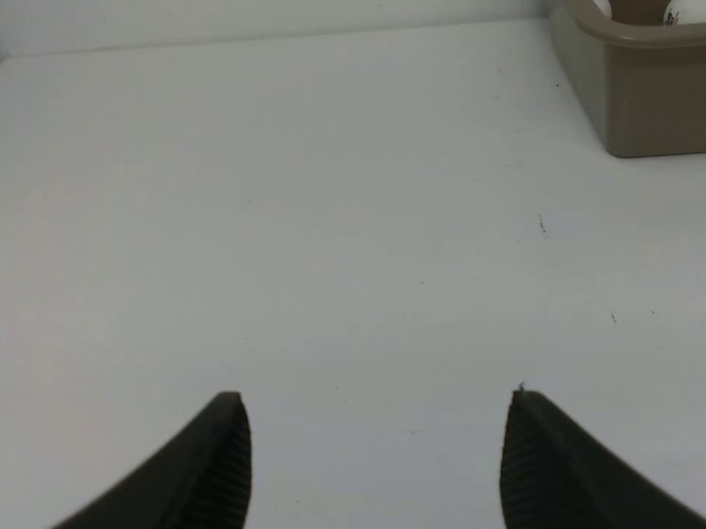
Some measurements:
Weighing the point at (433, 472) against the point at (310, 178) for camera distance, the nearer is the point at (433, 472).
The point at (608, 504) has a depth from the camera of 7.9 centimeters.
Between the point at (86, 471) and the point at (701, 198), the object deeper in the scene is the point at (701, 198).
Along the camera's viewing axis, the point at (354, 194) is 39.0 centimeters out.
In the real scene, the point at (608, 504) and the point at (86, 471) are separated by 23.7 centimeters, point to point.
